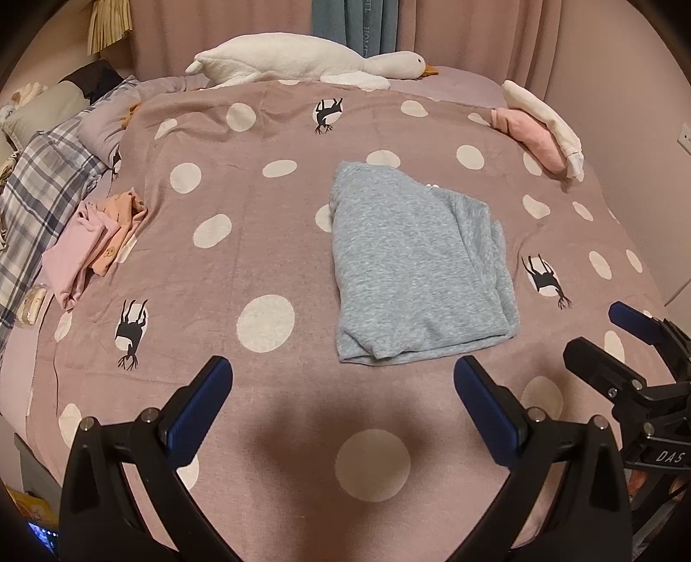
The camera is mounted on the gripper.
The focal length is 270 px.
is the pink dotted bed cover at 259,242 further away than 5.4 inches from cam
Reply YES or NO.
YES.

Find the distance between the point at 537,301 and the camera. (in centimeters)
28.9 centimeters or so.

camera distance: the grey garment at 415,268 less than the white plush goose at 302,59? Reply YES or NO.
YES.

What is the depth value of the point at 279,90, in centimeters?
Looks like 47.0 centimeters.

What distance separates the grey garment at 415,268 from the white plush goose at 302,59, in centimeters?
Close to 61.9 centimeters.

